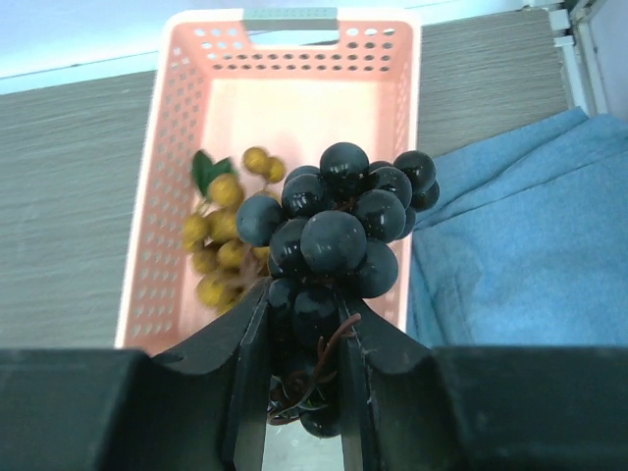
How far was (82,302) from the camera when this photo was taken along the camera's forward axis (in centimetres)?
38.1

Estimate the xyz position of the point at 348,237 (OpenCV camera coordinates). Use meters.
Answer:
(0.012, -0.001, 0.114)

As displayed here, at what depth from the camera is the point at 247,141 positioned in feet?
1.254

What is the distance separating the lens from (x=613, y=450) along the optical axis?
0.097 feet

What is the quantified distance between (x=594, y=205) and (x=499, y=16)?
0.210 meters

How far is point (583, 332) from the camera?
290 mm

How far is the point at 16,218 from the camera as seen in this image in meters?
0.403

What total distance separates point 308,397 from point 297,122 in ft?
1.019

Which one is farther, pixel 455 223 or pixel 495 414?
pixel 455 223

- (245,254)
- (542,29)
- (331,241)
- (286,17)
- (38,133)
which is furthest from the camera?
(38,133)

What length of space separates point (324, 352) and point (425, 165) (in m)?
0.085

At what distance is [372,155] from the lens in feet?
1.192

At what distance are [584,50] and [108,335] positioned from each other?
0.546m

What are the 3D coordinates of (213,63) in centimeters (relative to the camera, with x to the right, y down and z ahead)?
(-9.2, -17.0, 36.9)

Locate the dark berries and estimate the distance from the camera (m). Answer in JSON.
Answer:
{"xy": [339, 230], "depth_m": 0.114}

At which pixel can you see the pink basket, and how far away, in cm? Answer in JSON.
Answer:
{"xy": [172, 167], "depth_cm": 33.9}

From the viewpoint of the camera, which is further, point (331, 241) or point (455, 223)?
point (455, 223)

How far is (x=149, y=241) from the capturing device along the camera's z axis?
310 mm

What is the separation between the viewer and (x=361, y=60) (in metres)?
0.342
